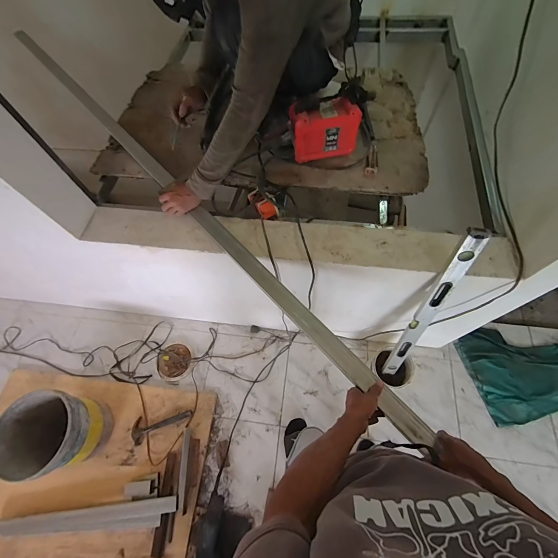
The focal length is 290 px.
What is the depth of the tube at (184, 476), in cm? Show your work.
Edges: (187, 427), (180, 513)
Actual span ≈ 37.4 cm
Span in pixels = √((187 − 180)² + (513 − 427)²) = 86 px
Distance from the camera = focal length × actual span ÷ span in pixels = 290 × 37.4 ÷ 86 = 126.1 cm
